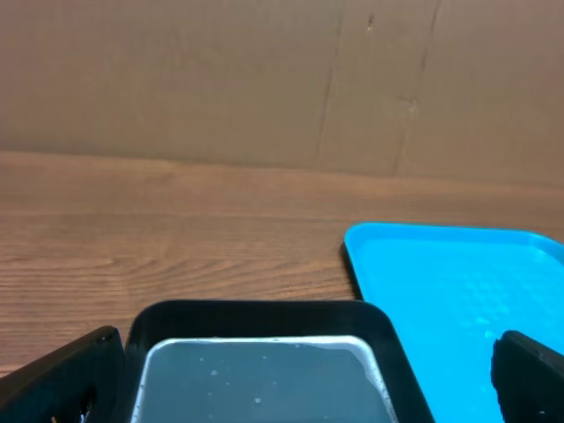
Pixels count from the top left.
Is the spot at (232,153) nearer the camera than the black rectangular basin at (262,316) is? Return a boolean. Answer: false
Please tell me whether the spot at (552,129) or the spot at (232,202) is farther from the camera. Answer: spot at (552,129)
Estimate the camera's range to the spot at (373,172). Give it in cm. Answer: 65.8
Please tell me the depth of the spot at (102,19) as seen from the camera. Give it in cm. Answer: 51.3
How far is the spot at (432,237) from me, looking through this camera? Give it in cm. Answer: 47.0
